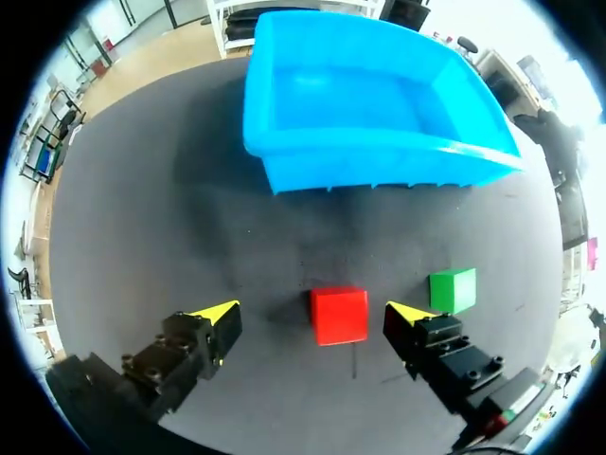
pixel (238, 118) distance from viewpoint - 14.7 centimetres
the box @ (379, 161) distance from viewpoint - 9.7 centimetres
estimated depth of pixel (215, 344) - 7.0 centimetres
